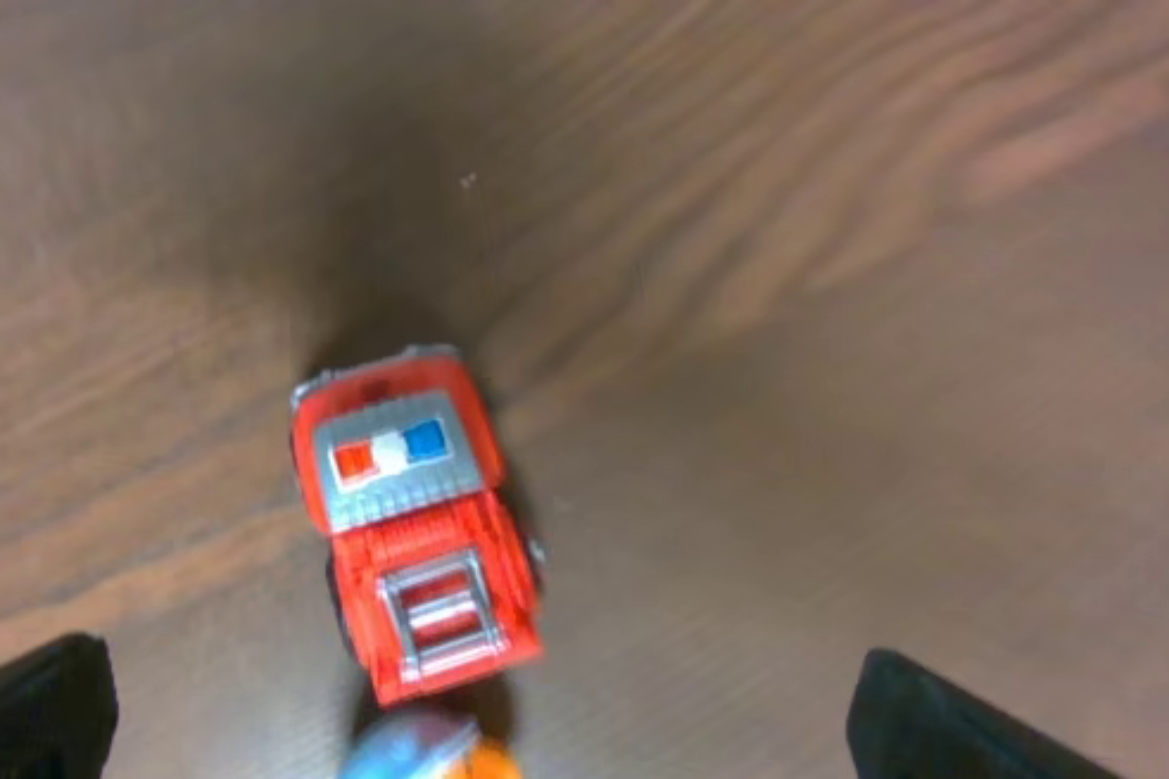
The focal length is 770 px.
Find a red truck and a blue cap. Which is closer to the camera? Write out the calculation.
Red truck: pixel (395, 447), depth ≈ 19.4 cm
Blue cap: pixel (416, 744), depth ≈ 22.0 cm
Depths: 19.4 < 22.0
Answer: red truck
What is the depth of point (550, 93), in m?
0.281
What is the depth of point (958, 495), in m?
0.270
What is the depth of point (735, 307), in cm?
27.5
